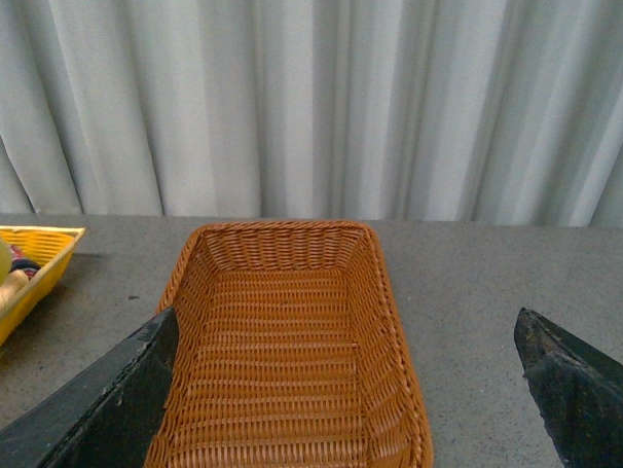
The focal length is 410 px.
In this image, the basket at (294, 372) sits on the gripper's left.
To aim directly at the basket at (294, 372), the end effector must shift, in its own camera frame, down.
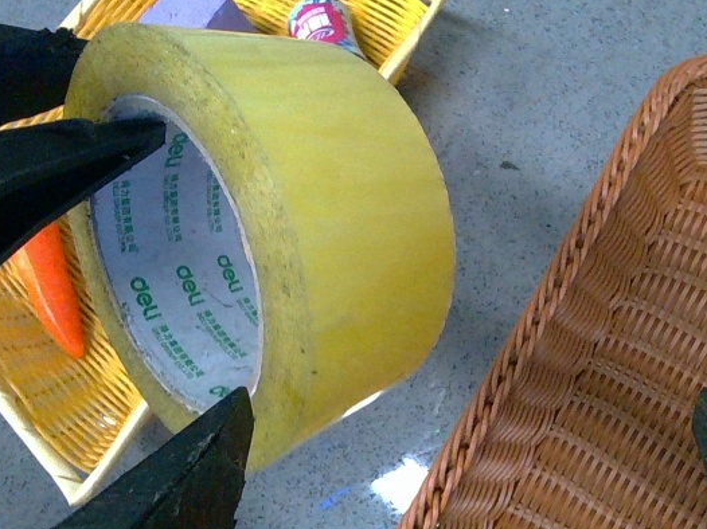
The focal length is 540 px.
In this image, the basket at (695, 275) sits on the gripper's right.
